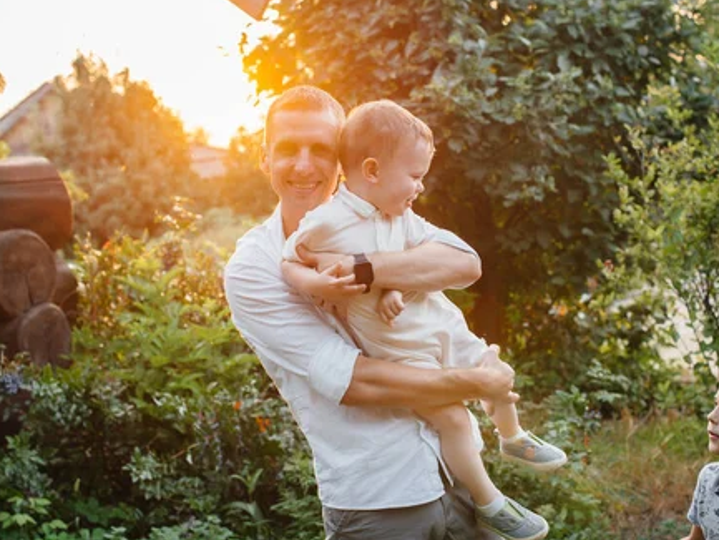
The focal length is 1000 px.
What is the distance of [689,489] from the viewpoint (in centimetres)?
511

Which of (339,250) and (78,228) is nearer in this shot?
(339,250)

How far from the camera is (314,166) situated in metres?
2.44

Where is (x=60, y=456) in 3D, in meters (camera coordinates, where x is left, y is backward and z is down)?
(1.60, -5.38, 1.00)

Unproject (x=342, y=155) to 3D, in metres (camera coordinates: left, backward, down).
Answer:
(0.04, -2.36, -0.27)

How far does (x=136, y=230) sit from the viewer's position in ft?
61.1

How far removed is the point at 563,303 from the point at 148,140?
507 inches

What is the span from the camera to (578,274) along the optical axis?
6.96m

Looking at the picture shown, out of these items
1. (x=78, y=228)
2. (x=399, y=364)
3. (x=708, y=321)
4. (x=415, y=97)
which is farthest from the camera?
(x=78, y=228)

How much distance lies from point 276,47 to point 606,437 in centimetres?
351

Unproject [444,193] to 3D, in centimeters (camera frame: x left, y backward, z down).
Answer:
(-59, -690, -53)

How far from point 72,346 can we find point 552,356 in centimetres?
339

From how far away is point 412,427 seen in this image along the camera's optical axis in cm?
232

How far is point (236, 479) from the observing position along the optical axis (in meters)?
5.13

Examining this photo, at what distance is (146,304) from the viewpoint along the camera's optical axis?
646 centimetres

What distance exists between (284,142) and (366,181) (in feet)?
0.84

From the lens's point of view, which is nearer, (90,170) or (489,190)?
(489,190)

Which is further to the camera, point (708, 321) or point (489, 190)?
point (489, 190)

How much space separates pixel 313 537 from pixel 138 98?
1585 centimetres

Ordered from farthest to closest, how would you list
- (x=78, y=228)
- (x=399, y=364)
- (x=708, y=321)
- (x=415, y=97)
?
(x=78, y=228)
(x=415, y=97)
(x=708, y=321)
(x=399, y=364)

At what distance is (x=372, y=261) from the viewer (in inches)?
87.3

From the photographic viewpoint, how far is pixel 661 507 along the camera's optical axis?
4.92m

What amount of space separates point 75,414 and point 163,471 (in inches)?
24.6
